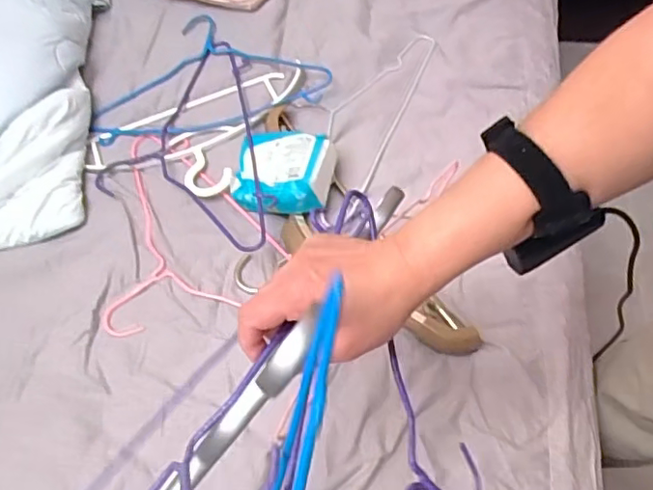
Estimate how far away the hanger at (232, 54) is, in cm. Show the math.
Endpoints: (93, 114), (320, 96)
Real size ≈ 35.6 cm
Size in pixels = √((320 − 93)² + (114 − 96)²) = 228 px
Focal length ≈ 570 px
Depth = focal length × real size ÷ size in pixels = 570 × 35.6 ÷ 228 = 89.0 cm
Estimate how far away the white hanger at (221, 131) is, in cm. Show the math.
Endpoints: (84, 165), (297, 85)
Real size ≈ 33.2 cm
Size in pixels = √((297 − 84)² + (165 − 85)²) = 228 px
Depth = focal length × real size ÷ size in pixels = 570 × 33.2 ÷ 228 = 83.0 cm
